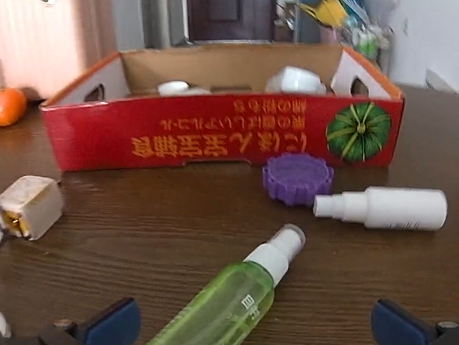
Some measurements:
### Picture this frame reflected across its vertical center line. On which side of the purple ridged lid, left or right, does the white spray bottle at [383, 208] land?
Left.

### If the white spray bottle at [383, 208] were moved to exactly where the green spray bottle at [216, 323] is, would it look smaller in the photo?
No.

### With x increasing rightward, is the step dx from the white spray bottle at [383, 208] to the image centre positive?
No.

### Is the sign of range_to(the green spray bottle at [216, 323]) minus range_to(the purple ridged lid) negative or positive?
Negative.

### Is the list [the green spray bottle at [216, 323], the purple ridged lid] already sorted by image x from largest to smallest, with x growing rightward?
No.

